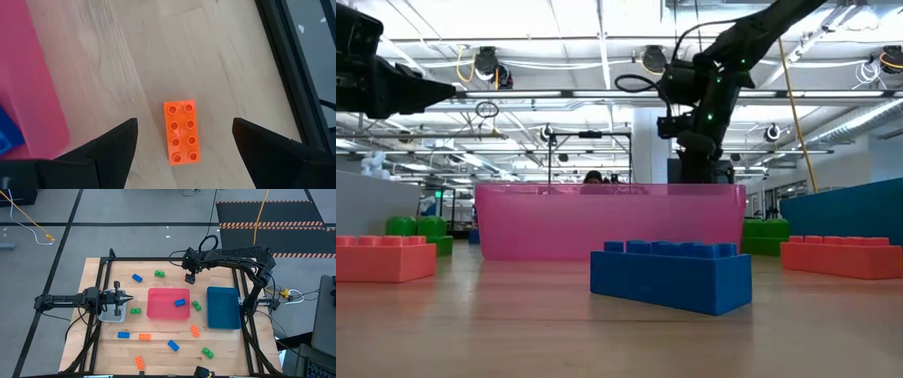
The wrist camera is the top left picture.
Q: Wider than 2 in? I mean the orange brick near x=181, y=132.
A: nope
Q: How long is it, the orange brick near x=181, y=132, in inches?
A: 2.4
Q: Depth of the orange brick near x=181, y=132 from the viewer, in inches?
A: 6.4
